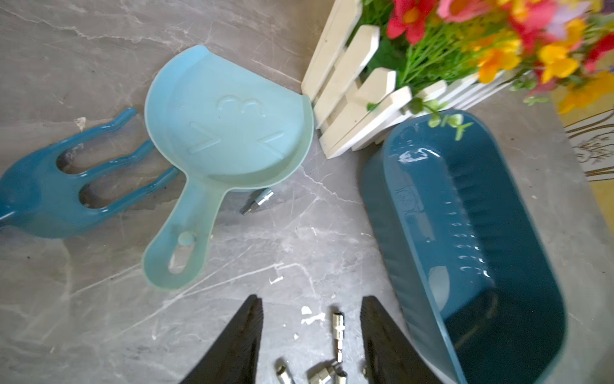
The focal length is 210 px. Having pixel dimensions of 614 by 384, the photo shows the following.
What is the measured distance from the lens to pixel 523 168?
1.184 feet

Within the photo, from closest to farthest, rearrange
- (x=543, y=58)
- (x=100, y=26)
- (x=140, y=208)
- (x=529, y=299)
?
(x=543, y=58)
(x=140, y=208)
(x=100, y=26)
(x=529, y=299)

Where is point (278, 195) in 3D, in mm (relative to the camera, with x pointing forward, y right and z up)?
(220, -31, -9)

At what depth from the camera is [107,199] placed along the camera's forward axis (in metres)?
0.173

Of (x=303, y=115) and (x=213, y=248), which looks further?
(x=303, y=115)

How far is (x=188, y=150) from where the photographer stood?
0.199 meters

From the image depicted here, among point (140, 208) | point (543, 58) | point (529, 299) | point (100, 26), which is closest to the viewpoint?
point (543, 58)

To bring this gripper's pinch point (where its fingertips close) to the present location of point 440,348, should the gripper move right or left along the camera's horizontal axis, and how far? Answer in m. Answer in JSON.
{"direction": "right", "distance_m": 0.108}

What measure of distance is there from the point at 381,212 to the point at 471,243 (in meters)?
0.169

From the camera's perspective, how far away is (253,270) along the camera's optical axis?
197mm

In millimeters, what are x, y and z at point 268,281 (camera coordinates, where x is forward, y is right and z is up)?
(199, -38, -82)

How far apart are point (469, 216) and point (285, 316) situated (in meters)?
0.262

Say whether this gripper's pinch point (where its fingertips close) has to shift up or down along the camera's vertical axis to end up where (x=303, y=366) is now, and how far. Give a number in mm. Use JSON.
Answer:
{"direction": "down", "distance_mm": 101}

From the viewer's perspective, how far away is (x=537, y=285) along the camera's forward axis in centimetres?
23.8

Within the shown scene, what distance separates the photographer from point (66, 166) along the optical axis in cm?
16.8

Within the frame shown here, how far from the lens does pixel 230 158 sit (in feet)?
0.687

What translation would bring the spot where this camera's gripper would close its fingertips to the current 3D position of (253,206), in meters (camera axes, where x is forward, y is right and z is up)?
(0.111, -0.053, 0.032)

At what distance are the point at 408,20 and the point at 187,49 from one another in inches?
7.91

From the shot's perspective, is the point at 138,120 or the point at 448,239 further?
the point at 448,239

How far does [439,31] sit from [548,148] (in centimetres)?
46.2

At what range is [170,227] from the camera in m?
0.151

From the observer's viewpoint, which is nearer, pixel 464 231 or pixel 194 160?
pixel 194 160

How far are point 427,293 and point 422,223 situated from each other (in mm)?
113

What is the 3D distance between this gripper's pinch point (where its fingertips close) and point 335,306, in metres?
0.136

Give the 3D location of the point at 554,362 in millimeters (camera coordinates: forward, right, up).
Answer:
(197, 227, -152)

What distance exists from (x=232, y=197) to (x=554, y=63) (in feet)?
0.834

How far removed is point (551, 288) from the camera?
22.8cm
